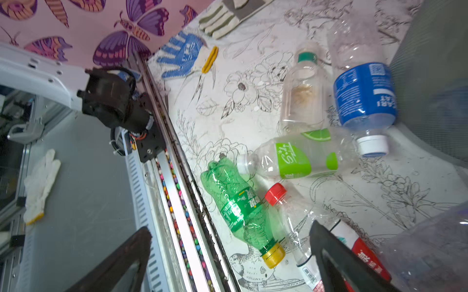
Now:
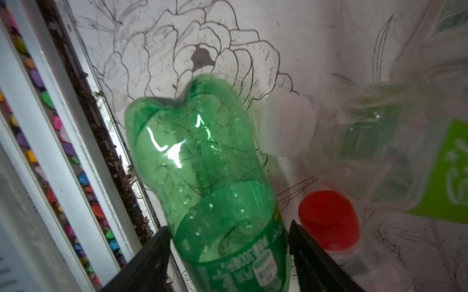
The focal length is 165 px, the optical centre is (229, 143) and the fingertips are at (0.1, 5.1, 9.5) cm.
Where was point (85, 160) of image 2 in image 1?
[188, 205]
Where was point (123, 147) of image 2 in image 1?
[200, 200]
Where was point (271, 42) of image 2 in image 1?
[242, 143]
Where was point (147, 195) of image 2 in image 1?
[210, 221]
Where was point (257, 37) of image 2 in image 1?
[237, 143]
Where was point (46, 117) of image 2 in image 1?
[177, 192]
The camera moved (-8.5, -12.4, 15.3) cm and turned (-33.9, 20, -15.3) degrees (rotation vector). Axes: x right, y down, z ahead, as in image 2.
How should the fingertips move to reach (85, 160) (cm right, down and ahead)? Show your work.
Match in image 1: (188, 205)
Lens distortion: small, but non-square pixels can throw off triangulation
Depth by eye ≈ 12.3 cm
Right of the camera = (x - centre x) * depth / focal length = (85 - 229) * 12.3 / 165 = -10.7 cm
Down from the camera = (y - centre y) * depth / focal length = (160 - 143) * 12.3 / 165 = 1.3 cm
Offset = (right, down, depth) - fingertips = (-10.7, 1.3, 12.3) - (0.1, 5.1, 9.5) = (-10.8, -3.8, 2.8) cm
Between the fingers? no
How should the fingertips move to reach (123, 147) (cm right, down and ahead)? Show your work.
Match in image 1: (200, 200)
Lens distortion: small, but non-square pixels can throw off triangulation
Depth by eye ≈ 14.0 cm
Right of the camera = (x - centre x) * depth / focal length = (123 - 229) * 14.0 / 165 = -9.0 cm
Down from the camera = (y - centre y) * depth / focal length = (147 - 143) * 14.0 / 165 = 0.3 cm
Offset = (right, down, depth) - fingertips = (-9.0, 0.3, 14.0) - (0.1, 5.1, 9.5) = (-9.1, -4.8, 4.5) cm
Between the fingers? no
